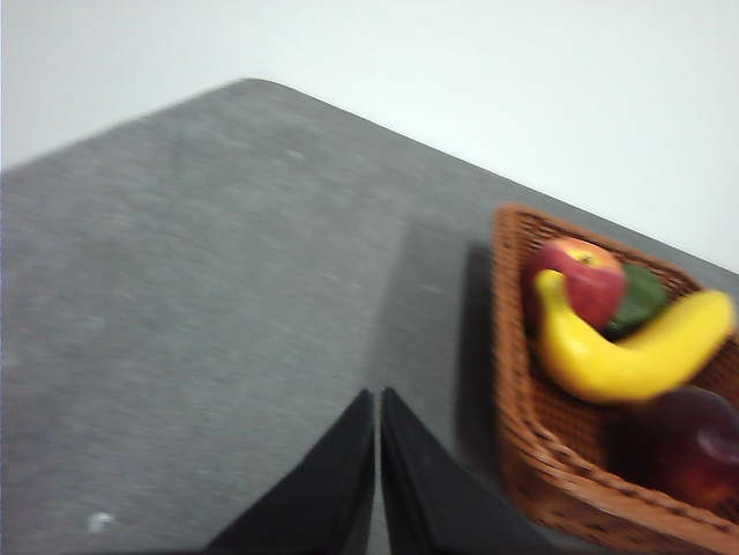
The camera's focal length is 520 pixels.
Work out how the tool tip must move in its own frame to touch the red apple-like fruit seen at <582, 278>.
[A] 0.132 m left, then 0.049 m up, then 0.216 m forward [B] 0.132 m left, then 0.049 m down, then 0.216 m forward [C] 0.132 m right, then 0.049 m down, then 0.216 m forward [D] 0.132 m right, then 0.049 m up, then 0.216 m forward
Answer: [C]
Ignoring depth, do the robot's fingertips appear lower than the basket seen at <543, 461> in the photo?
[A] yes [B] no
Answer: [B]
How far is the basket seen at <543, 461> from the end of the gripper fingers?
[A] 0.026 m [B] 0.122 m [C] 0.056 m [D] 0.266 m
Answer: [B]
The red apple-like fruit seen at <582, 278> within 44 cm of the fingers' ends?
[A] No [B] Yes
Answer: [B]
